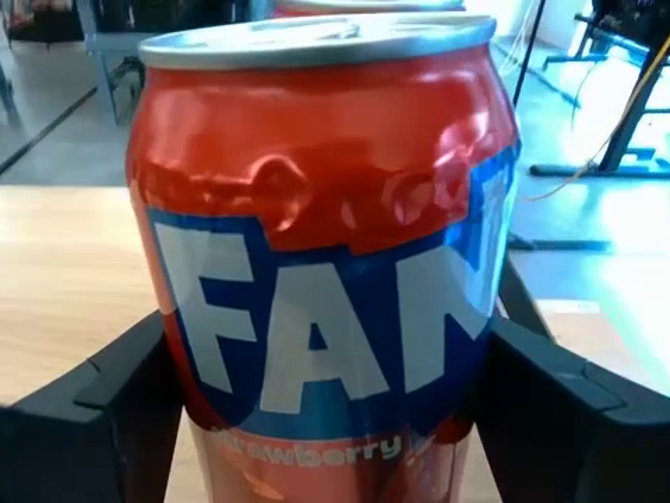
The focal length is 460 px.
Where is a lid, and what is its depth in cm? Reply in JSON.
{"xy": [316, 41], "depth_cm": 5.8}
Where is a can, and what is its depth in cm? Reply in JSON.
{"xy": [324, 146], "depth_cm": 6.0}
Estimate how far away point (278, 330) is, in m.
0.068
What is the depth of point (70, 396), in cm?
6.2
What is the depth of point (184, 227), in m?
0.067
